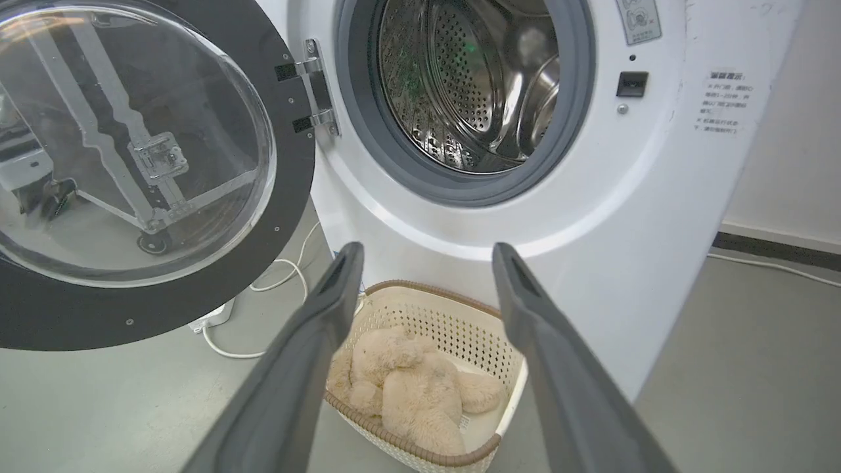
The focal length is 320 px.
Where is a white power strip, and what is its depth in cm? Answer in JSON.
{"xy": [220, 319], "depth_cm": 78.3}
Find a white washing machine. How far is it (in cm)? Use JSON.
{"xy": [535, 123], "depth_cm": 71.9}
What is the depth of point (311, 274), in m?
0.889
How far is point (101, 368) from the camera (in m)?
0.720
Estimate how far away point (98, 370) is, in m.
0.715
